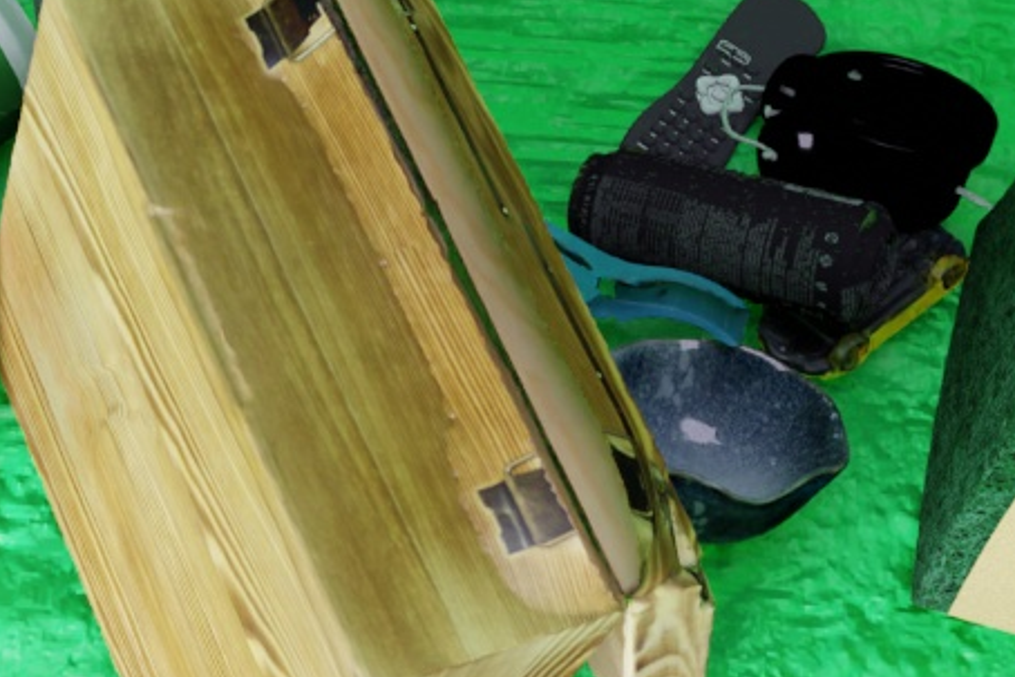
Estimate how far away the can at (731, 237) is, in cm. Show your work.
Endpoints: (571, 189), (883, 271)
Real size ~ 13.9 cm
Size in pixels = sqrt((883 - 571)**2 + (271 - 189)**2) = 323 px
Focal length ~ 2050 px
Distance from the camera = focal length * real size / size in pixels = 2050 * 13.9 / 323 = 88.2 cm
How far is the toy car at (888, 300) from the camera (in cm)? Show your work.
Endpoints: (769, 356), (967, 254)
Real size ~ 9.8 cm
Size in pixels = sqrt((967 - 769)**2 + (356 - 254)**2) = 223 px
Distance from the camera = focal length * real size / size in pixels = 2050 * 9.8 / 223 = 90.1 cm
